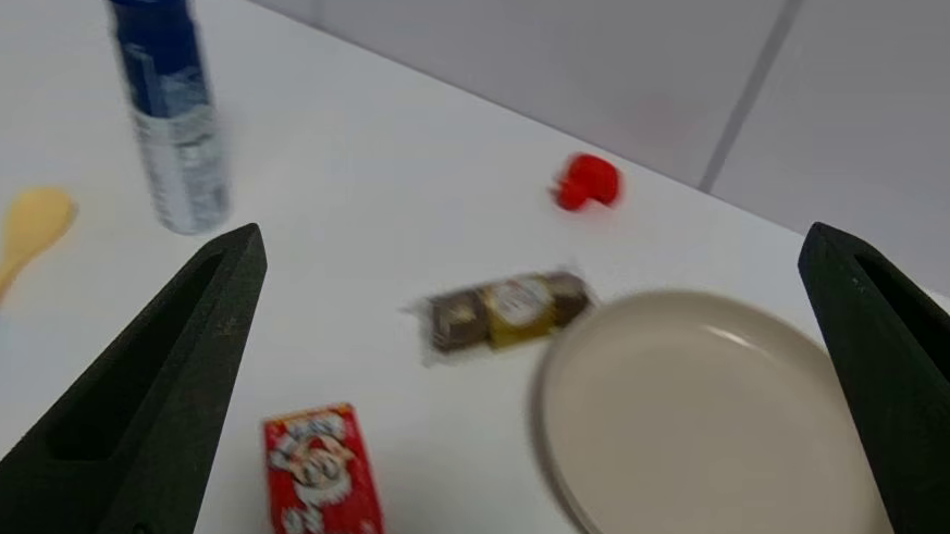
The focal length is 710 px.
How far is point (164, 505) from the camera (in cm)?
8.6
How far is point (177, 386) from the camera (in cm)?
8.9
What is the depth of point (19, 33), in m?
0.634
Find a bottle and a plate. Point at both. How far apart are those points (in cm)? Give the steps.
Bottle: at (164, 97), depth ≈ 40.8 cm
Plate: at (711, 446), depth ≈ 43.1 cm
Gap in the image plane ≈ 38.4 cm
Depth gap = 43.1 - 40.8 = 2.3 cm
Total distance = √(gap in the image plane² + depth gap²) = √(38.4² + 2.3²) = 38.5 cm
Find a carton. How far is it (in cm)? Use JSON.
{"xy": [322, 499], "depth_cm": 35.0}
